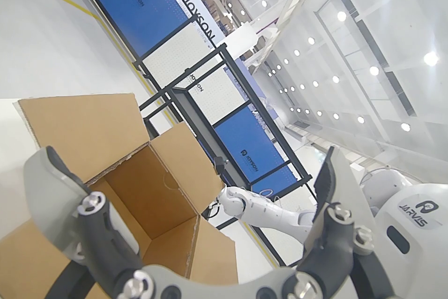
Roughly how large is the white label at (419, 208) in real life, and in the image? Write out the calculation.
Physical size ≈ 8.1 cm
Edge pixels: (405, 198), (441, 225)
Size in pixels = √((441 - 405)² + (225 - 198)²) = 45 px
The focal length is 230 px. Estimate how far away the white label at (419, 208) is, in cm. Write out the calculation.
Depth = focal length · physical size / size in pixels = 230 · 8.1 / 45 = 41.4 cm
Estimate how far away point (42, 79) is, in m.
1.46
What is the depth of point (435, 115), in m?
4.45
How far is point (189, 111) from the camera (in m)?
1.21
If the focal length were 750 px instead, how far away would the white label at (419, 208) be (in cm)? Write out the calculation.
Depth = focal length · physical size / size in pixels = 750 · 8.1 / 45 = 135.0 cm
